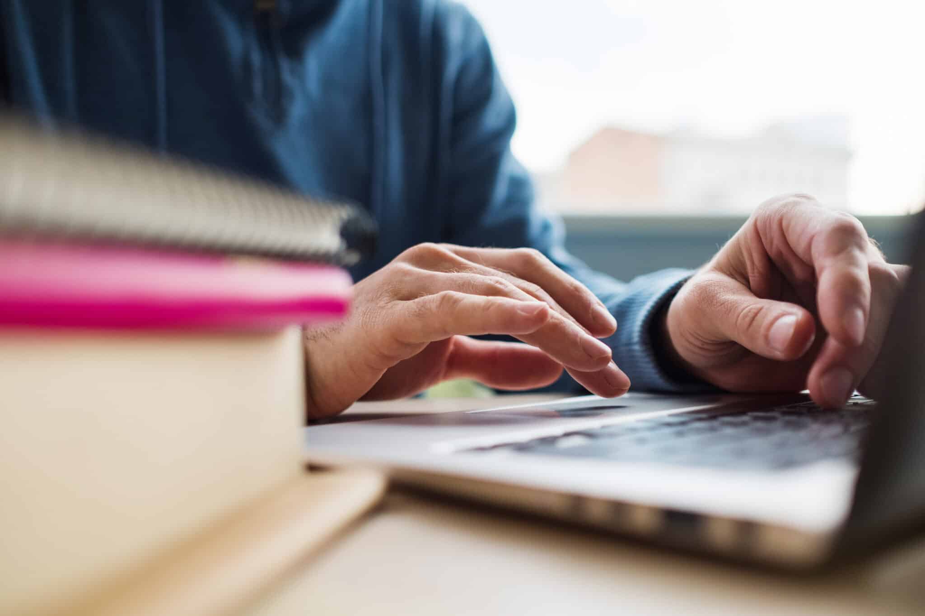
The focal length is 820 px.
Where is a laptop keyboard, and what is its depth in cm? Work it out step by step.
Location: (719, 438)
Opposite edges: (474, 449), (869, 424)
Apparent span = sqrt((869 - 474)^2 + (449 - 424)^2) = 396 px
Physical span: about 19.0 cm
Depth = focal length * physical span / apparent span = 820 * 19.0 / 396 = 39.3 cm
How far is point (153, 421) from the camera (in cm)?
29.0
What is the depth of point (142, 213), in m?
0.272
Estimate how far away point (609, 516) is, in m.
0.312
